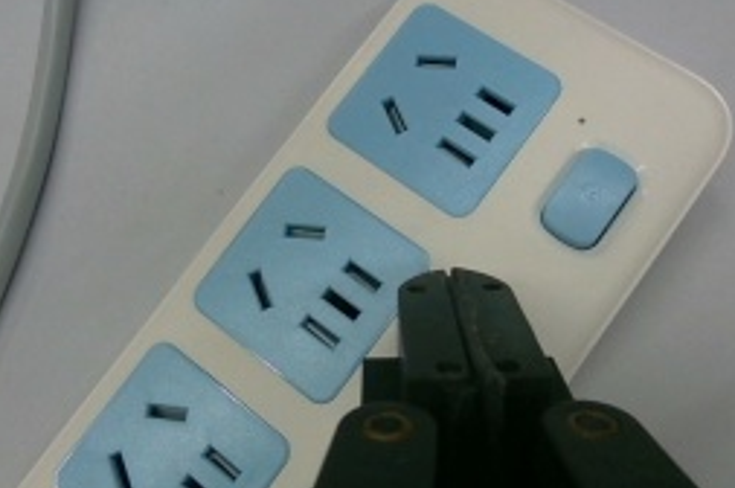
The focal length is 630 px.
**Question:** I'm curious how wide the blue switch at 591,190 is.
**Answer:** 1.1 cm

